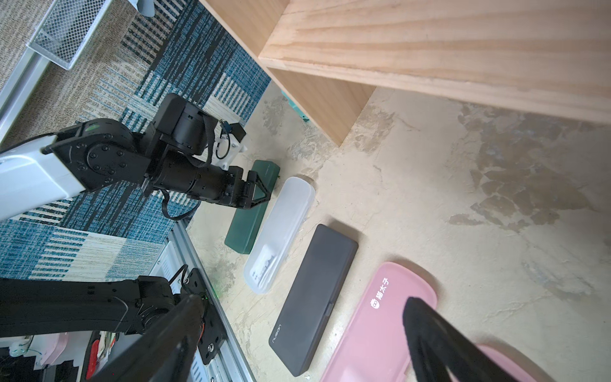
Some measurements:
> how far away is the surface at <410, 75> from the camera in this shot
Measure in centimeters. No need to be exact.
13 cm
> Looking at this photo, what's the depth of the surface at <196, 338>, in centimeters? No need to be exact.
9 cm
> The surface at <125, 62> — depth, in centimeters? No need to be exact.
49 cm
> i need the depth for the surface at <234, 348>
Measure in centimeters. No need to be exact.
41 cm
